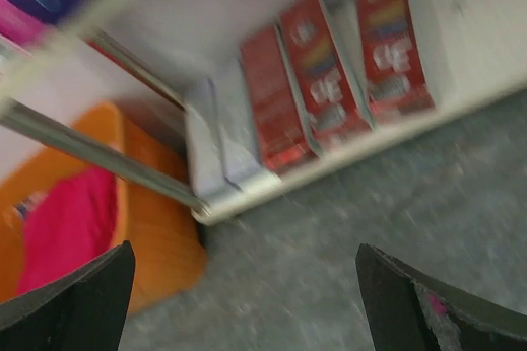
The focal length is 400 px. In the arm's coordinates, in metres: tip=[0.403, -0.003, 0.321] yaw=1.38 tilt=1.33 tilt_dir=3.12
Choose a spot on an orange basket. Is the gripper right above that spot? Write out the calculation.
Orange basket: pixel (155, 223)
Going straight down, the gripper lands at: (427, 327)
Offset right in the image ~ -0.272 m
Offset up in the image ~ 0.132 m
Image right, in the arm's axes = (cos(yaw), sin(yaw)) = (cos(1.38), sin(1.38)) = (0.190, 0.982)
Image up, in the arm's axes = (-sin(yaw), cos(yaw)) = (-0.982, 0.190)
Move = offset right * image right + offset up * image up = -0.272 * (0.190, 0.982) + 0.132 * (-0.982, 0.190) = (-0.181, -0.242) m
Goal = tip + move = (0.403, -0.003) + (-0.181, -0.242) = (0.222, -0.245) m
Distance to move = sqrt((-0.181)**2 + (-0.242)**2) = 0.302 m
Lined up (within 0.02 m)? 0.302 >= 0.02, so no
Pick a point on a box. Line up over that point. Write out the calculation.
Box: pixel (329, 87)
Going straight down, the gripper lands at: (427, 327)
Offset right in the image ~ -0.034 m
Offset up in the image ~ 0.235 m
Image right, in the arm's axes = (cos(yaw), sin(yaw)) = (cos(1.38), sin(1.38)) = (0.190, 0.982)
Image up, in the arm's axes = (-sin(yaw), cos(yaw)) = (-0.982, 0.190)
Move = offset right * image right + offset up * image up = -0.034 * (0.190, 0.982) + 0.235 * (-0.982, 0.190) = (-0.237, 0.011) m
Goal = tip + move = (0.403, -0.003) + (-0.237, 0.011) = (0.166, 0.008) m
Distance to move = sqrt((-0.237)**2 + 0.011**2) = 0.237 m
Lined up to begin with (within 0.02 m)? 0.237 >= 0.02, so no
